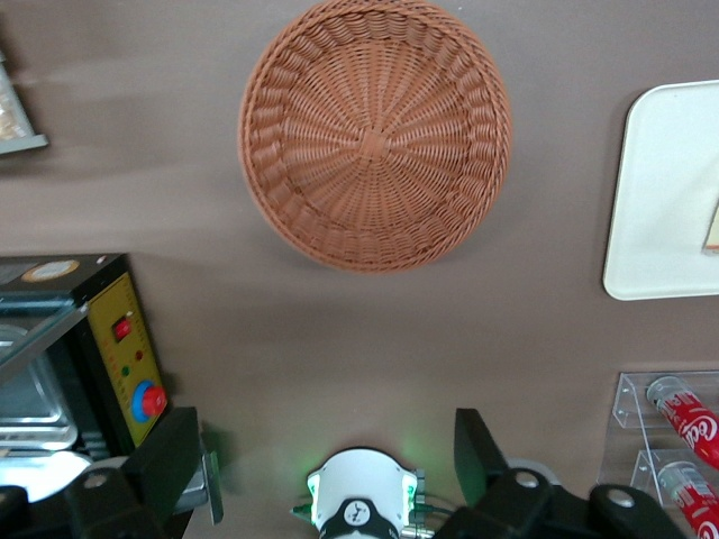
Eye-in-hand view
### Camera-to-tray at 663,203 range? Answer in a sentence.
From the lens, the tray at 663,203 is about 53.1 centimeters away.

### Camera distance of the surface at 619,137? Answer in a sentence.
From the lens, the surface at 619,137 is about 50.3 centimeters away.

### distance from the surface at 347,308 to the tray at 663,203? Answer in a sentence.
The distance separating the surface at 347,308 and the tray at 663,203 is roughly 42.1 centimeters.

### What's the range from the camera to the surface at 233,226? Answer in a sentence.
The camera sees the surface at 233,226 at a depth of 57.3 centimeters.

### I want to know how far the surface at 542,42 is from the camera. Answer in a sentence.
The range from the camera to the surface at 542,42 is 46.6 centimeters.

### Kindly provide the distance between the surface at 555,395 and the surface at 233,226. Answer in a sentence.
Measured point to point, the surface at 555,395 and the surface at 233,226 are 53.5 centimeters apart.

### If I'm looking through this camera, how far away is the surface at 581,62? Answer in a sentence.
The camera is separated from the surface at 581,62 by 47.2 centimeters.

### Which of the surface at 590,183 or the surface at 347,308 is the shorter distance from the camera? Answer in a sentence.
Of the surface at 590,183 and the surface at 347,308, the one in front from the camera's view is the surface at 590,183.

